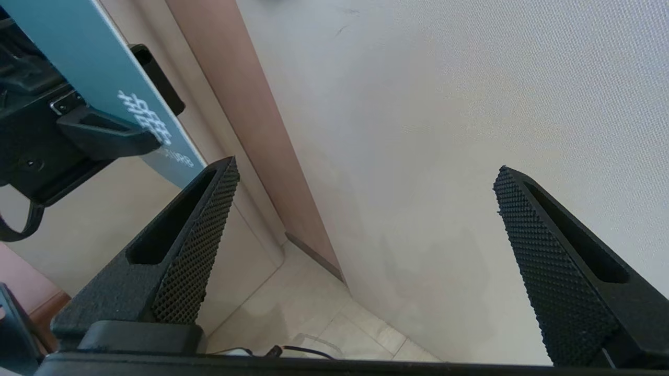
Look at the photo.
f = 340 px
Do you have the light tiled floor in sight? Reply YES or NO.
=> YES
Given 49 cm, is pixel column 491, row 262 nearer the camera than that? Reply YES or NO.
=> YES
